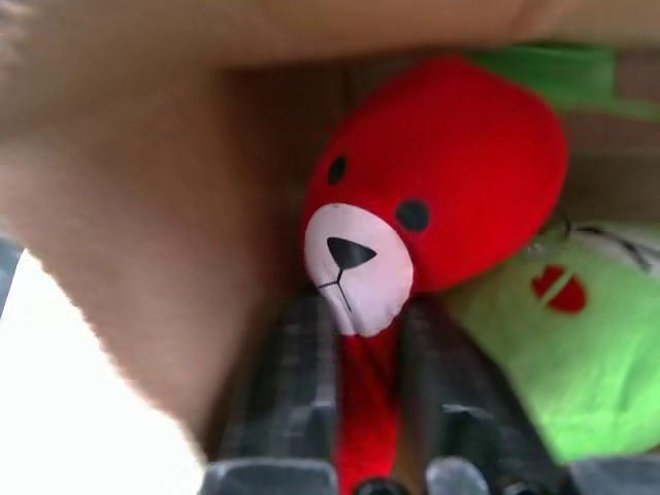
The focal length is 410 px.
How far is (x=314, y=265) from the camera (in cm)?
7.9

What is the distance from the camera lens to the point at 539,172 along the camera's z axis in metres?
0.077

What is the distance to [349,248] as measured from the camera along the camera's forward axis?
75 mm

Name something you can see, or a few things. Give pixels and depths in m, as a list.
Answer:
- red plush toy [455,155]: 0.073 m
- light-green plush toy [546,361]: 0.086 m

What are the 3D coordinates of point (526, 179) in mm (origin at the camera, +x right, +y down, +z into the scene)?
(38, -13, 76)

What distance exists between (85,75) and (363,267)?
6.4cm

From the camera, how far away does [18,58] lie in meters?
0.066

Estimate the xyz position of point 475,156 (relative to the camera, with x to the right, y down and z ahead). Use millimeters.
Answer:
(27, -17, 73)

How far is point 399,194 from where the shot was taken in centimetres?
7.4

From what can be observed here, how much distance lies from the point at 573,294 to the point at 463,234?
0.036m

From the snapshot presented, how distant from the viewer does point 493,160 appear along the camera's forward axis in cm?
7.4

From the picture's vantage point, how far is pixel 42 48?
6.8cm

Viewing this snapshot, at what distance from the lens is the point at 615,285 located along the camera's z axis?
3.50 inches

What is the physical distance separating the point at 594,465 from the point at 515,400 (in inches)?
0.49
